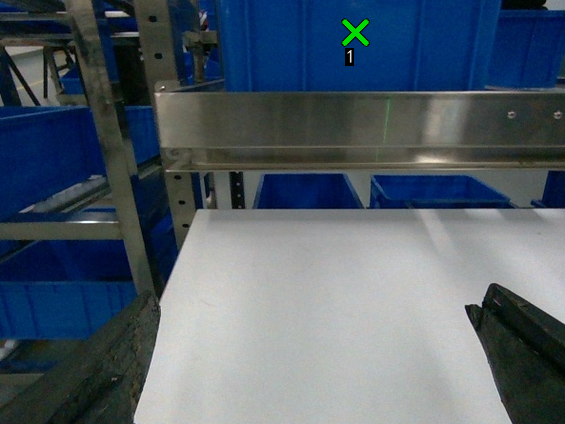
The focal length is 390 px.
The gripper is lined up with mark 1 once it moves 7.3 centimeters to the right and 2.6 centimeters up.
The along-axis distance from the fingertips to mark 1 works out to 42.8 centimeters.
